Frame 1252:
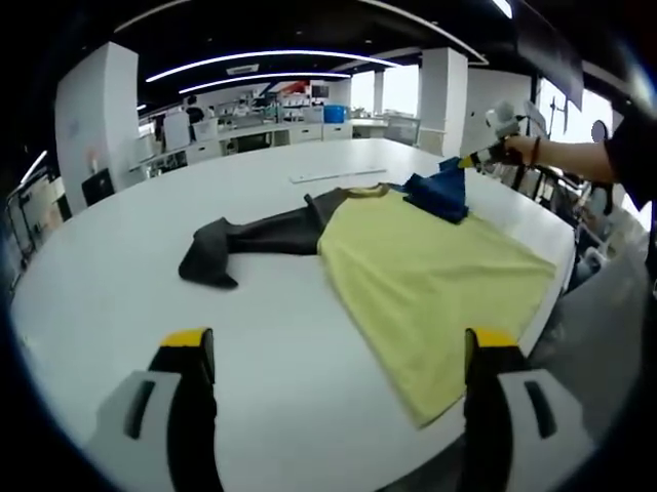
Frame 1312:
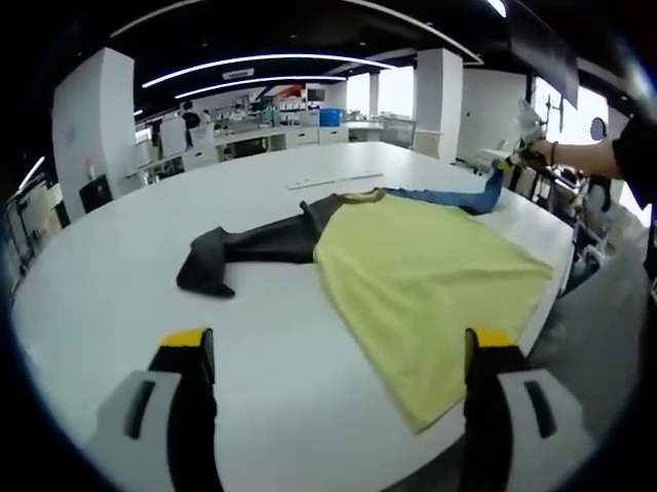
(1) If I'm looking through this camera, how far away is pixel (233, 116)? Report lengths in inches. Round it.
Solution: Pixel (233, 116) sits about 186 in away.
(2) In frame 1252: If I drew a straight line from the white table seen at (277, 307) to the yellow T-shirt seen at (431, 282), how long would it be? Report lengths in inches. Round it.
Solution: approx 7 in
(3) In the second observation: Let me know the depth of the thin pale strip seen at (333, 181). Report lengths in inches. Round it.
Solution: It's roughly 23 in from the lens.
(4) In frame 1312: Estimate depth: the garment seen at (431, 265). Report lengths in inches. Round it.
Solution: I'd estimate 11 in.
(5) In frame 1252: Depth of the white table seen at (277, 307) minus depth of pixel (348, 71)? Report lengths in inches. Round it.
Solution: Estimated -222 in.
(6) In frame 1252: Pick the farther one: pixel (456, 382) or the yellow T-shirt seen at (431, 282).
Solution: The yellow T-shirt seen at (431, 282) is further.
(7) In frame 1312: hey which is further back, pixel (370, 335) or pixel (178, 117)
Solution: Looks like pixel (178, 117).
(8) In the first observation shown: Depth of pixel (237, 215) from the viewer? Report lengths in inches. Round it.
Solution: Maybe 16 in.
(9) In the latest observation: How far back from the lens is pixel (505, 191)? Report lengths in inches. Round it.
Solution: Its depth is about 23 in.
